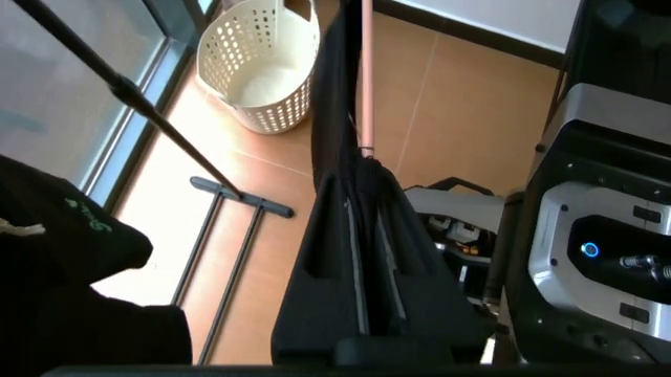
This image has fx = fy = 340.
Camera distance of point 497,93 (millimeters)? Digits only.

1420

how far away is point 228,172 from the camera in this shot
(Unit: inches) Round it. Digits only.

52

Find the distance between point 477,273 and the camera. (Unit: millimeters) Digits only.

940

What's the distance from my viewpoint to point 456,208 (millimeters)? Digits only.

1039

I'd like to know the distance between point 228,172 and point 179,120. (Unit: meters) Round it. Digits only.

0.31

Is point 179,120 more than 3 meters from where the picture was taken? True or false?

false

